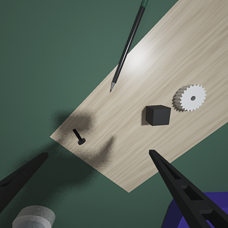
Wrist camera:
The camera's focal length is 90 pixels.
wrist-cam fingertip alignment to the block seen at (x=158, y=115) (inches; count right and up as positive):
[3, 1]
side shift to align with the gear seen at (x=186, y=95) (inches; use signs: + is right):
5
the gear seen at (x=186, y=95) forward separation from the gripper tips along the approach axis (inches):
3
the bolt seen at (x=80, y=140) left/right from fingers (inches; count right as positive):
-2
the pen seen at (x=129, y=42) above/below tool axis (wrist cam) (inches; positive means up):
5
